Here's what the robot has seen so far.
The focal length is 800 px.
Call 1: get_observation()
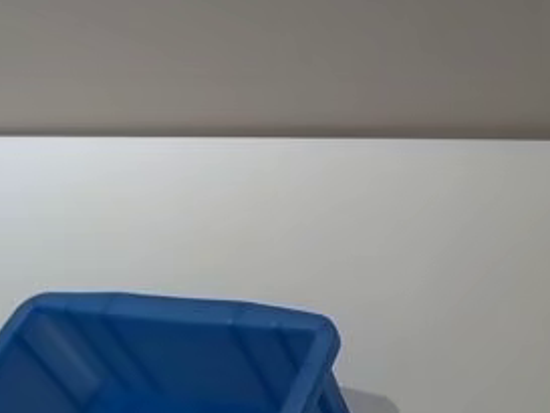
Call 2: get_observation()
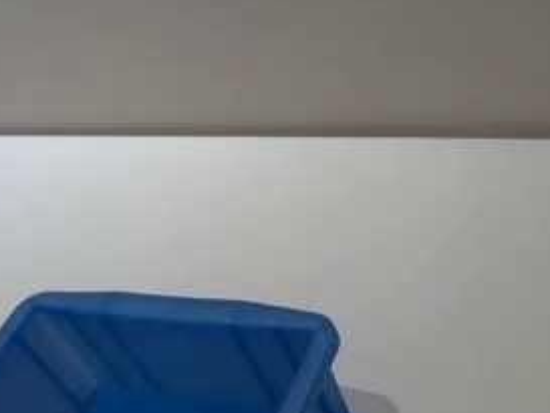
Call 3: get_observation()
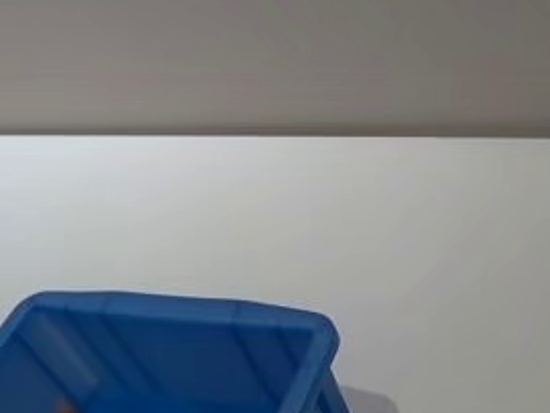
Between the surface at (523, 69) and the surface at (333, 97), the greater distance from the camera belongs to the surface at (333, 97).
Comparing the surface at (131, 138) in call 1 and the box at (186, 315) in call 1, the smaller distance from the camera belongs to the box at (186, 315) in call 1.
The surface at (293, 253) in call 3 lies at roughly 49.3cm from the camera.
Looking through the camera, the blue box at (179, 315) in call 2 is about 38.0cm away.
